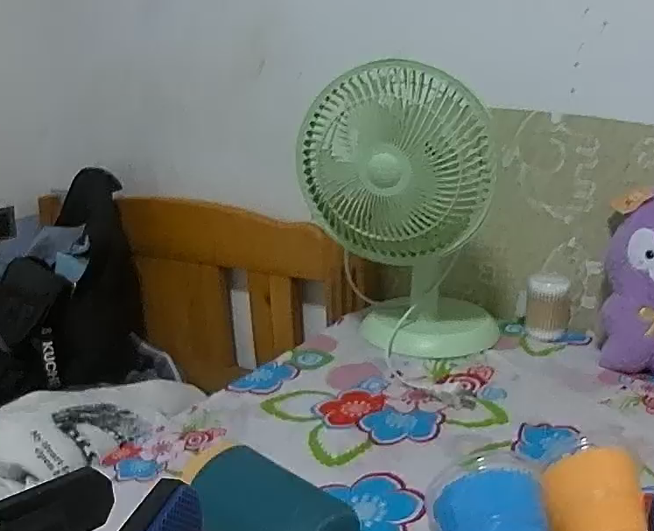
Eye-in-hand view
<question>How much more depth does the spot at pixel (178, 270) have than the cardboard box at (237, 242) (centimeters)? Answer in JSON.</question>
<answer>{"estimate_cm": null}</answer>
